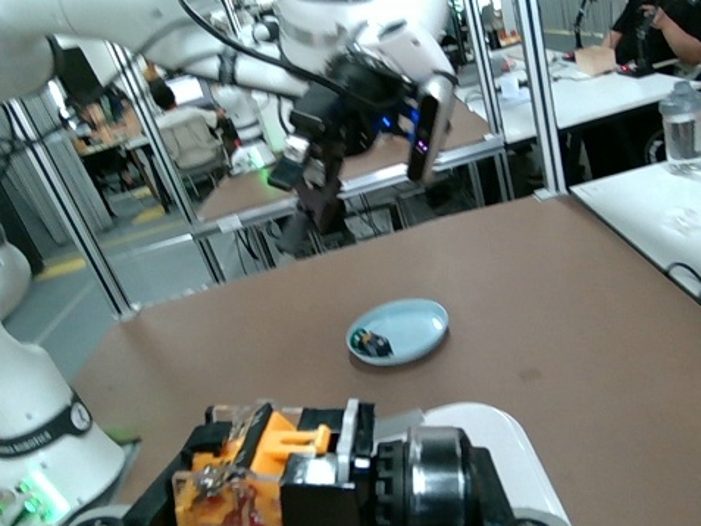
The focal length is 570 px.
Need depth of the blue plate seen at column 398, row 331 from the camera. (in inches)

Looks like 39.8 in.

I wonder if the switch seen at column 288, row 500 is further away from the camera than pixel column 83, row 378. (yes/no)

No

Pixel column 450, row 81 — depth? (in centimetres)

Maybe 49.3 cm.

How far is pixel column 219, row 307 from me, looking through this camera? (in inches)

That's 53.5 in.

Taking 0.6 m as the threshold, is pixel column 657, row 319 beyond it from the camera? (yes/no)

Yes

